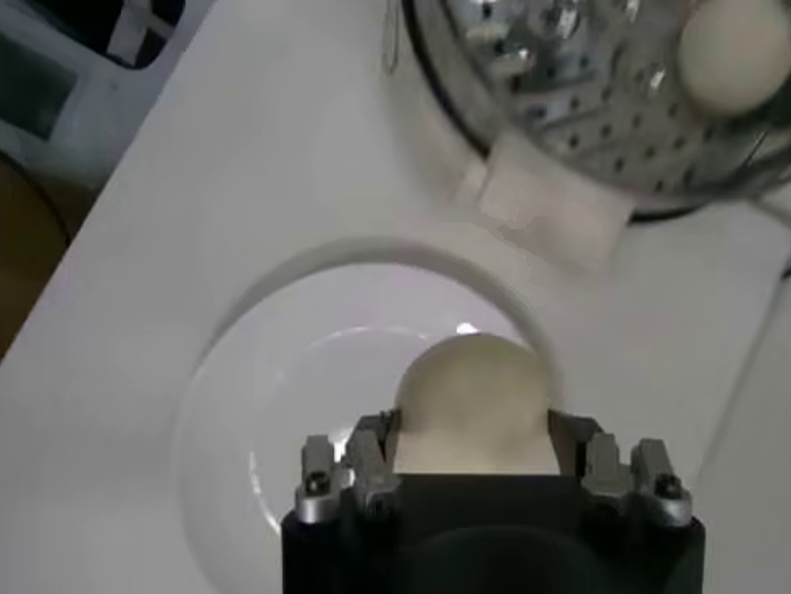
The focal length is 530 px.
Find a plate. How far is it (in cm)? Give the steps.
Location: (302, 370)
Endpoints: (184, 528), (438, 275)
Apparent span = √((438 − 184)² + (528 − 275)²) = 359 px
Real span ≈ 28.2 cm
Depth = focal length × real span / apparent span = 530 × 28.2 / 359 = 41.6 cm
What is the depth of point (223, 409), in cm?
41.6
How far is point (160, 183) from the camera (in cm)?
41.6
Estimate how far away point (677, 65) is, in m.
0.36
